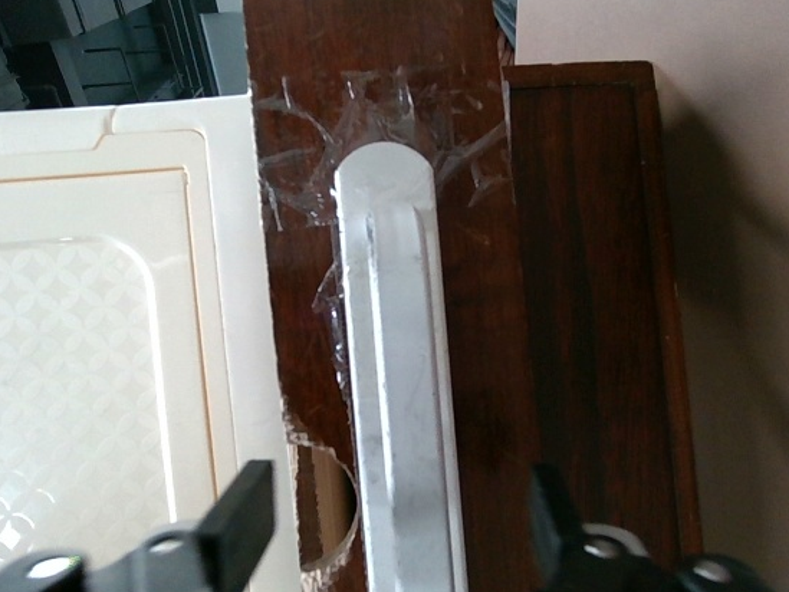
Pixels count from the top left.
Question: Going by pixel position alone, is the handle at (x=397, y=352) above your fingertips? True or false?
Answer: true

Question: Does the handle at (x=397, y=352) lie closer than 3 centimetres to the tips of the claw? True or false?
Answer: false

